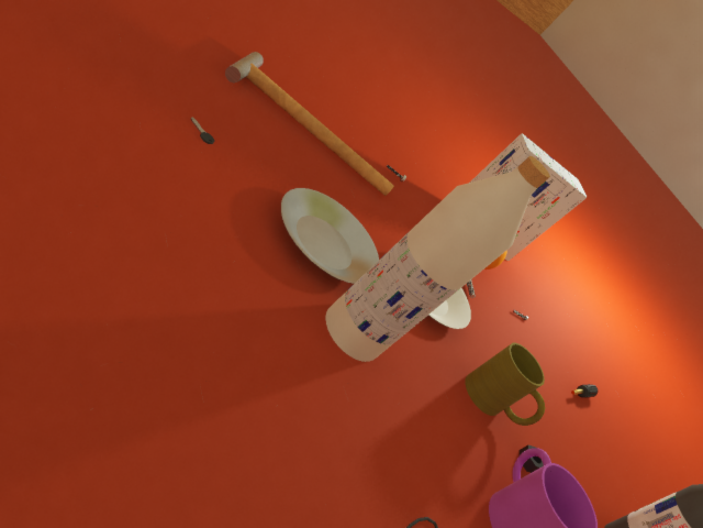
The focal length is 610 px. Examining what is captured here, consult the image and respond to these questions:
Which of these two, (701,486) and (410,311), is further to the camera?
(701,486)

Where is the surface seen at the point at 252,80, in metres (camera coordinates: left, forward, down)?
(0.169, 1.029, -0.310)

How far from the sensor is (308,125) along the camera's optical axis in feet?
3.433

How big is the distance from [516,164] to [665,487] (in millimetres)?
637

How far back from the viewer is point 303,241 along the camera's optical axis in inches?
32.70

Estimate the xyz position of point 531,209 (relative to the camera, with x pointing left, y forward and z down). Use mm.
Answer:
(-354, 1195, -107)

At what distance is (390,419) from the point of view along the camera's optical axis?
0.720m

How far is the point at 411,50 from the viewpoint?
6.131 feet

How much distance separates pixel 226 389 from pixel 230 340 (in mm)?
61

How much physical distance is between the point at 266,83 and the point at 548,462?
2.387ft

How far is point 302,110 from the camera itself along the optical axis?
1041 mm

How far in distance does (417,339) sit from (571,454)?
12.56 inches

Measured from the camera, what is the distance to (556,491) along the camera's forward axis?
2.463 feet

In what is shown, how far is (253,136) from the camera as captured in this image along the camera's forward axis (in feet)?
3.045

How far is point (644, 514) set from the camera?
0.828 metres

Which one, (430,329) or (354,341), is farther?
(430,329)

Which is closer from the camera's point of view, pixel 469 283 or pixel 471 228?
pixel 471 228

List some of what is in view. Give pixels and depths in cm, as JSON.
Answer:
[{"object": "mug", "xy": [508, 383], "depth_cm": 82.5}, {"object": "plate", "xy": [328, 234], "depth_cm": 88.3}, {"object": "hammer", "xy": [304, 118], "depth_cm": 104.2}]
